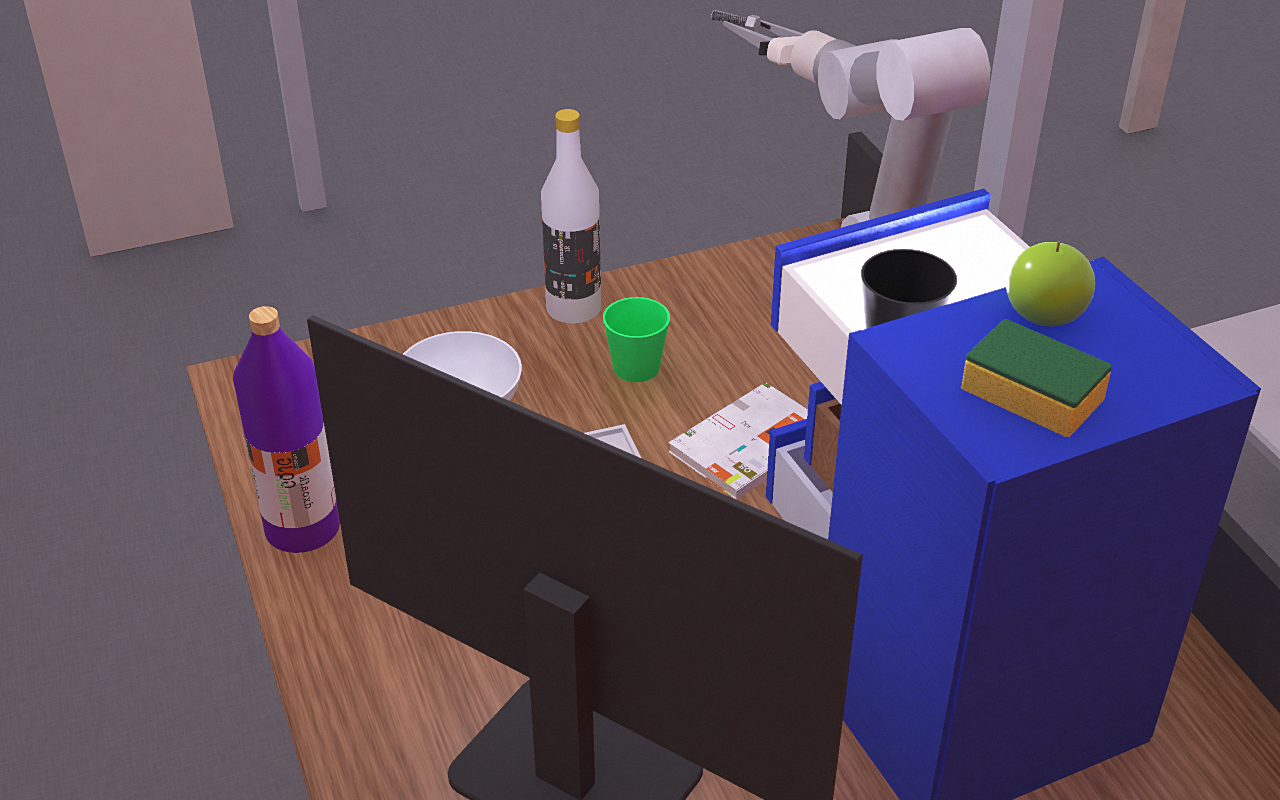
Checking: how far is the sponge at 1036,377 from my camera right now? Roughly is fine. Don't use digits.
One hundred thirty-five centimetres

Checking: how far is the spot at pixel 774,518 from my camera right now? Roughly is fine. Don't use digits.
One hundred twenty-eight centimetres

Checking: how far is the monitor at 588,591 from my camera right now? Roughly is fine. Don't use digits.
One hundred forty-seven centimetres

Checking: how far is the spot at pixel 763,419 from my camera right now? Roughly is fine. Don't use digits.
Two hundred six centimetres

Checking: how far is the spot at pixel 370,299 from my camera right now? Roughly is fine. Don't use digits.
Three hundred fifty-seven centimetres

